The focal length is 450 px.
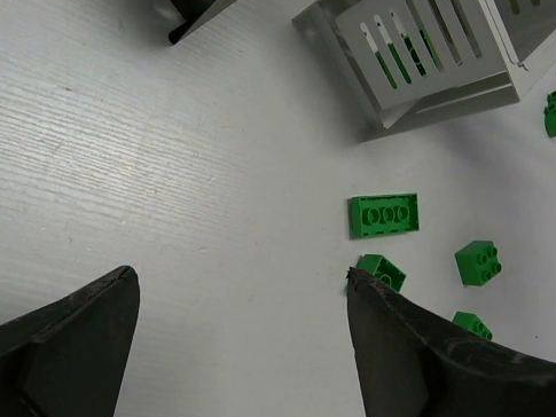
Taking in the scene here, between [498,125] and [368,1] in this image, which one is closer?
[368,1]

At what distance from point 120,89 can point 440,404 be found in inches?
9.86

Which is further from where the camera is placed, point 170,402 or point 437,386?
point 170,402

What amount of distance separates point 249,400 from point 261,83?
220mm

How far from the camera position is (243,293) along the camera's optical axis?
11.94 inches

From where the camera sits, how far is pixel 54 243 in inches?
9.59

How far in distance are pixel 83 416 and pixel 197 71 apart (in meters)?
0.237

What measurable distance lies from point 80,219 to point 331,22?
21.9 cm

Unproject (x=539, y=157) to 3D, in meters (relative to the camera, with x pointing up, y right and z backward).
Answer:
(0.055, 0.282, -0.498)

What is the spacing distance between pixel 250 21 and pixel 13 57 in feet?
0.505

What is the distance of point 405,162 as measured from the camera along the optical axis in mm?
390

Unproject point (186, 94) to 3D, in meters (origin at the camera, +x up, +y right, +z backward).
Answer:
(0.073, -0.059, -0.289)

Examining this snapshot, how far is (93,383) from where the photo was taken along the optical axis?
0.106 m

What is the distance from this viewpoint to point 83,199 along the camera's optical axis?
0.830 feet

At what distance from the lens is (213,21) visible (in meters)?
0.302

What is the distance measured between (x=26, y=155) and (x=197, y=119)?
0.341ft

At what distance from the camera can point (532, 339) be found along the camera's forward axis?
0.479 m

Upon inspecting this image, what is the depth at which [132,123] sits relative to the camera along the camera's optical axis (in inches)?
10.63

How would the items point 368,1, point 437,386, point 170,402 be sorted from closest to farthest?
point 437,386
point 170,402
point 368,1

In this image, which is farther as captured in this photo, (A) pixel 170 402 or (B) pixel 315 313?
(B) pixel 315 313

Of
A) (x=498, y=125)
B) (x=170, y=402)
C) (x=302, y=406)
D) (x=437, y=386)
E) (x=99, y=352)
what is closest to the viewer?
(x=437, y=386)

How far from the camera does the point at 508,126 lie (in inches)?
18.49

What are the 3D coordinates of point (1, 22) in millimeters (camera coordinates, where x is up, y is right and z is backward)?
(100, -148, -236)
